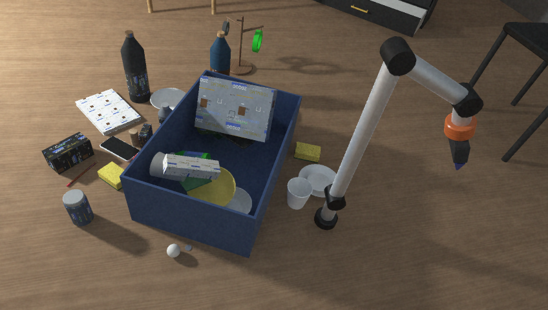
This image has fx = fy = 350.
Find the depth of the cup at pixel (300, 190).
[A] 0.3 metres
[B] 2.7 metres
[C] 0.6 metres
[D] 1.3 metres
[D]
Find the depth of the box at pixel (68, 152).
[A] 1.2 metres
[B] 2.2 metres
[C] 0.7 metres
[D] 4.0 metres
[A]
Find the depth of the ball at pixel (173, 250).
[A] 0.5 metres
[B] 0.3 metres
[C] 1.0 metres
[C]
Find the depth of the book at pixel (108, 112).
[A] 1.4 metres
[B] 2.6 metres
[A]
Find the depth of the point at (203, 33).
[A] 0.6 metres
[B] 1.3 metres
[C] 0.9 metres
[D] 2.0 metres
[D]
Find the depth of the point at (371, 258).
[A] 0.1 metres
[B] 0.3 metres
[C] 0.6 metres
[D] 1.1 metres
[D]
Work out how far the point at (17, 134) is from the camera's viewpoint.
[A] 1.3 metres
[B] 2.4 metres
[A]
Camera-to-point at (353, 216) range?
[A] 1.3 metres
[B] 1.9 metres
[A]
